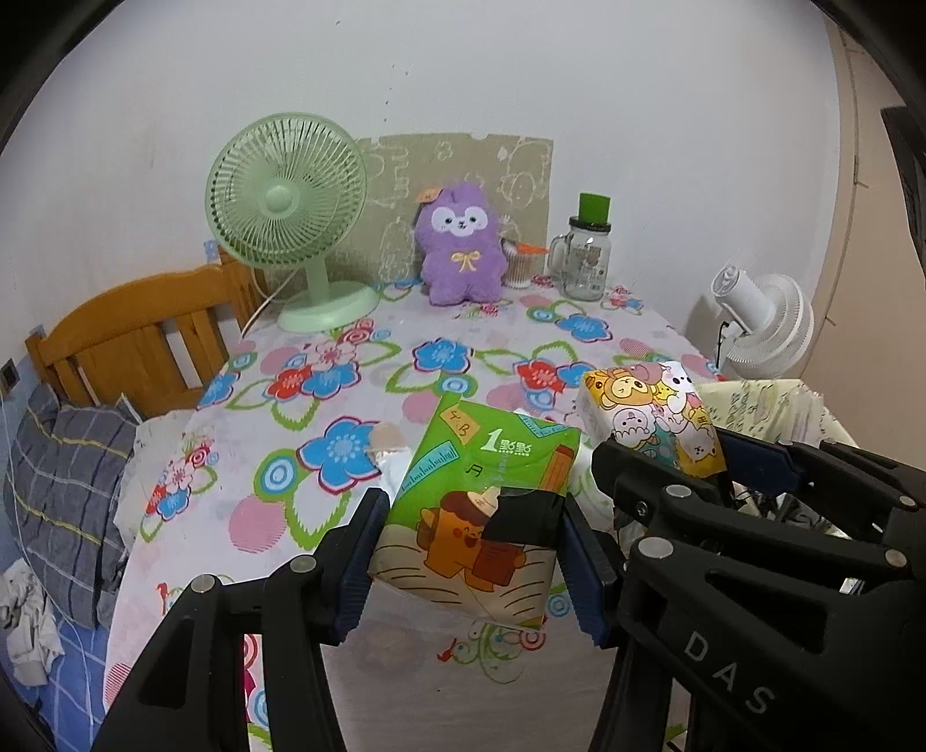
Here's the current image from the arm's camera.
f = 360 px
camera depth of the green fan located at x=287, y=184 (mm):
318
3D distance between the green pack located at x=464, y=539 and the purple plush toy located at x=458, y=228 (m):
0.522
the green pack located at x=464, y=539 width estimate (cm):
4.7
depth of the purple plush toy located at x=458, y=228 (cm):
51.1
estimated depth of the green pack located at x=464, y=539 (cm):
9.5
